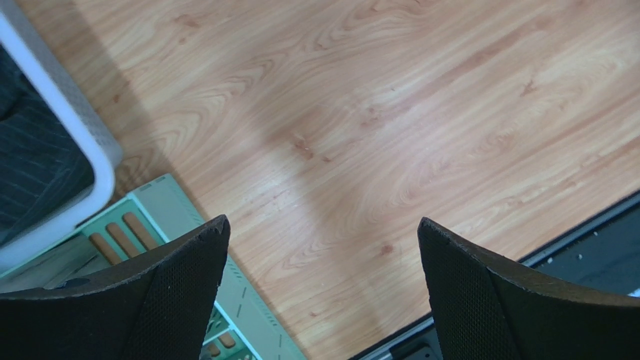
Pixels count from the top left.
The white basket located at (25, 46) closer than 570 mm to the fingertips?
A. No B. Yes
B
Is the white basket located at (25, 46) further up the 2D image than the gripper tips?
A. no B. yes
B
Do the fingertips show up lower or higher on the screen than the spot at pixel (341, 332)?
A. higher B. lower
A
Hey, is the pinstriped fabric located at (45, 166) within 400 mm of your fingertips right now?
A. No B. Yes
B
